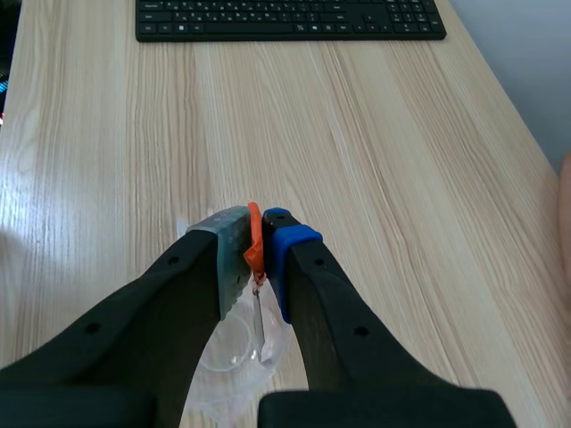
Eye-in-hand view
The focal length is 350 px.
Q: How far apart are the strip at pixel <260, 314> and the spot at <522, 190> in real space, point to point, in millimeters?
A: Just about 320 mm.
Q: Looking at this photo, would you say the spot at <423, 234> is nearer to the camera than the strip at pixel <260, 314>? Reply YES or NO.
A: NO
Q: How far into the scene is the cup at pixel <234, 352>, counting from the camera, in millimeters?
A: The cup at pixel <234, 352> sits about 283 mm away.
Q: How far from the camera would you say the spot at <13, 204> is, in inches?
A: It's about 12.5 in away.
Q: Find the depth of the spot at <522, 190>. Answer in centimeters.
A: The depth is 38.8 cm.
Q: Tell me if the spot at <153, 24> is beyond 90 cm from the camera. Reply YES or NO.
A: NO
